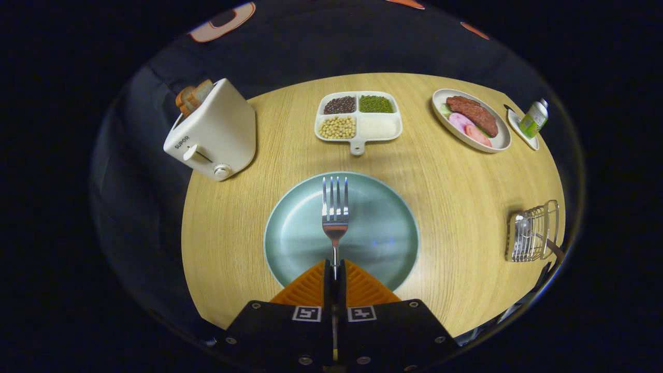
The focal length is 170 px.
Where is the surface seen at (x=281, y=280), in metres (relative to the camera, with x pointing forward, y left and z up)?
(0.200, 0.076, -0.139)

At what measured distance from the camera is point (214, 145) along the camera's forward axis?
21.6 cm

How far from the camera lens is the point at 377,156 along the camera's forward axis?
0.271 meters

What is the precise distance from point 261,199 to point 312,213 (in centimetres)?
10.9

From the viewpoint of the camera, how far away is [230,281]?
240 mm

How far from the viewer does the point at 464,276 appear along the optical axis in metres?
0.172

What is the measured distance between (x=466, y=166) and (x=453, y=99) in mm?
195

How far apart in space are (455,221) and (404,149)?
0.158 metres

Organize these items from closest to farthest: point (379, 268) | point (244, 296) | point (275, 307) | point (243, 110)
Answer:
point (275, 307) < point (379, 268) < point (244, 296) < point (243, 110)

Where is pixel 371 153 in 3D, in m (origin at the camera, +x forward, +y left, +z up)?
(0.275, -0.059, 0.078)

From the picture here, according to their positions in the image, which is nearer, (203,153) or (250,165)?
(203,153)

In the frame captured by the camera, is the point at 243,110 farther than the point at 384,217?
Yes

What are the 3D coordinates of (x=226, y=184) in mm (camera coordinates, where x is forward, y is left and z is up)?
(316, 239, 23)

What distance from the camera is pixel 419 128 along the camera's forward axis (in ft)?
0.903

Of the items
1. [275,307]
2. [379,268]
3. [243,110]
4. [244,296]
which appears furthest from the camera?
[243,110]

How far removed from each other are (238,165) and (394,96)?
1.262 ft

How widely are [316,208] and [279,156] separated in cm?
14.7

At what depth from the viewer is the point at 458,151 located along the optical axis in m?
0.243

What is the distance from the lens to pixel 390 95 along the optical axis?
0.296m

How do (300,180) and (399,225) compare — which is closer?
(399,225)

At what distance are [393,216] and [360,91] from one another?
1.029ft

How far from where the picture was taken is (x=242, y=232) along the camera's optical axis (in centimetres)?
27.0

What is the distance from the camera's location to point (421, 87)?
1.055 feet
